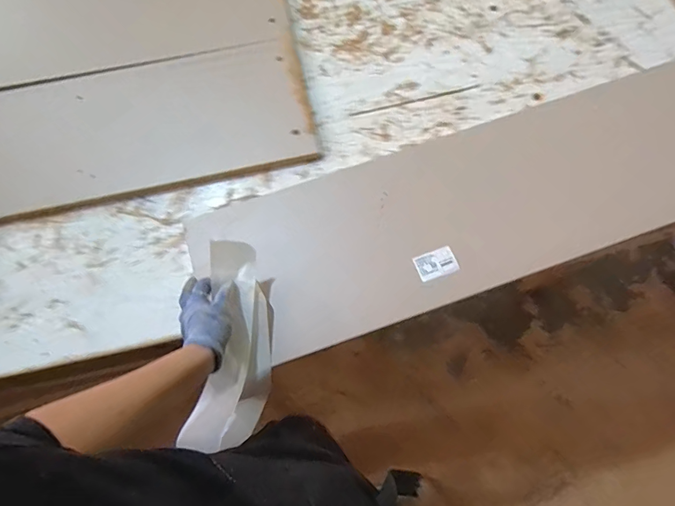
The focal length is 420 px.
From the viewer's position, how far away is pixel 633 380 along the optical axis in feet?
3.981

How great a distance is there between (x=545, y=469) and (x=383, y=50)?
1135mm

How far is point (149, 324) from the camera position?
624mm

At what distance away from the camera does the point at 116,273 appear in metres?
0.645

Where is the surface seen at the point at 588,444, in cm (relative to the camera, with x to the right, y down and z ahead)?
(69.3, 52.7, 114.9)

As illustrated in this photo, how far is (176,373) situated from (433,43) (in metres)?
0.710

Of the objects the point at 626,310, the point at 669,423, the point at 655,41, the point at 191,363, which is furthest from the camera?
the point at 626,310

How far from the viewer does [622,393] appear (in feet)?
3.940

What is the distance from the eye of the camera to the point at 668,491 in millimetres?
1097

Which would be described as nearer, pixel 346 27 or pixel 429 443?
pixel 346 27

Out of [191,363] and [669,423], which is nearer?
[191,363]

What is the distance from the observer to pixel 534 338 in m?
1.284

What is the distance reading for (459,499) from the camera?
1.118m

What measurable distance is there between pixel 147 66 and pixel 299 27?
292 mm

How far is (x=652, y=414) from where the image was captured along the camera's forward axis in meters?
1.169

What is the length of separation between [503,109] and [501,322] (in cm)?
76.7

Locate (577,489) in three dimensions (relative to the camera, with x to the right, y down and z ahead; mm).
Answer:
(640, 632, 1114)

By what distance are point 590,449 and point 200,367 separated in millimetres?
1143

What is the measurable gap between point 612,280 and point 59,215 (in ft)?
4.858

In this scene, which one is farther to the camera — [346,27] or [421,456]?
[421,456]

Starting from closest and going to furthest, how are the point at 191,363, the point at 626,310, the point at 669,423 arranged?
the point at 191,363 → the point at 669,423 → the point at 626,310

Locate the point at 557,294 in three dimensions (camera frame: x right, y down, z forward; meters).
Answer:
(0.703, 0.131, 1.331)

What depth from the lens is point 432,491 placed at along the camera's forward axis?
1137 millimetres
